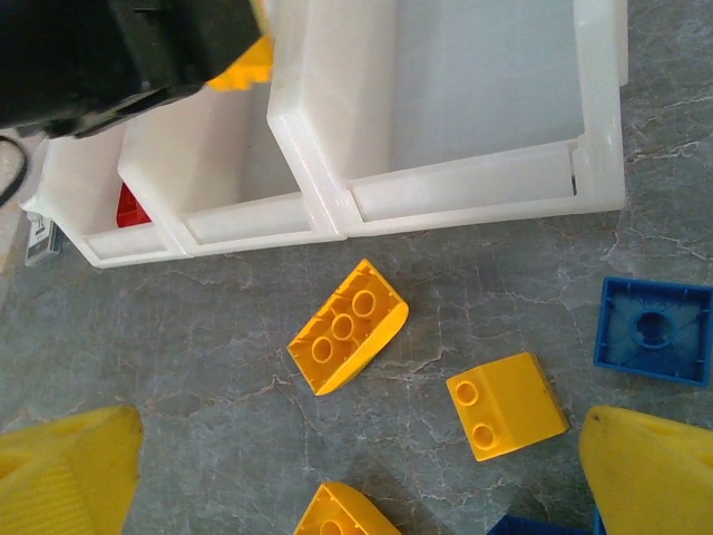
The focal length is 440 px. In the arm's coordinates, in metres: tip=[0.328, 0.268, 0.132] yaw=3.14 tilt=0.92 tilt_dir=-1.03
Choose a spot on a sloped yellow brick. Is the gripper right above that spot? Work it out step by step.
Sloped yellow brick: pixel (348, 326)
Spot straight below the gripper: (489, 414)
Offset right in the image ≈ -0.071 m
Offset up in the image ≈ 0.040 m
Image right, in the arm's axes = (cos(yaw), sin(yaw)) = (cos(3.14), sin(3.14)) = (-1.000, 0.002)
Image up, in the arm's axes = (-sin(yaw), cos(yaw)) = (-0.002, -1.000)
Move = offset right × image right + offset up × image up = -0.071 × (-1.000, 0.002) + 0.040 × (-0.002, -1.000) = (0.071, -0.040) m
Target = tip + move = (0.328, 0.268) + (0.071, -0.040) = (0.399, 0.228) m
Distance to move = √(0.071² + (-0.040)²) = 0.081 m
Lined up (within 0.02 m)? 0.081 ≥ 0.02, so no
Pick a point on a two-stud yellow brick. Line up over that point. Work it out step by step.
Two-stud yellow brick: pixel (507, 405)
Spot straight below the gripper: (489, 414)
Offset right in the image ≈ 0.006 m
Offset up in the image ≈ 0.003 m
Image right, in the arm's axes = (cos(yaw), sin(yaw)) = (cos(3.14), sin(3.14)) = (-1.000, 0.002)
Image up, in the arm's axes = (-sin(yaw), cos(yaw)) = (-0.002, -1.000)
Move = offset right × image right + offset up × image up = 0.006 × (-1.000, 0.002) + 0.003 × (-0.002, -1.000) = (-0.006, -0.003) m
Target = tip + move = (0.328, 0.268) + (-0.006, -0.003) = (0.322, 0.265) m
Distance to move = √((-0.006)² + (-0.003)²) = 0.007 m
Lined up before the move (within 0.02 m)? 0.007 < 0.02, so yes
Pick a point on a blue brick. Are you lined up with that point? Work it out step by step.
Blue brick: pixel (654, 330)
Spot straight below the gripper: (489, 414)
Offset right in the image ≈ 0.056 m
Offset up in the image ≈ 0.027 m
Image right, in the arm's axes = (cos(yaw), sin(yaw)) = (cos(3.14), sin(3.14)) = (-1.000, 0.002)
Image up, in the arm's axes = (-sin(yaw), cos(yaw)) = (-0.002, -1.000)
Move = offset right × image right + offset up × image up = 0.056 × (-1.000, 0.002) + 0.027 × (-0.002, -1.000) = (-0.056, -0.027) m
Target = tip + move = (0.328, 0.268) + (-0.056, -0.027) = (0.272, 0.241) m
Distance to move = √((-0.056)² + (-0.027)²) = 0.062 m
Lined up (within 0.02 m)? 0.062 ≥ 0.02, so no
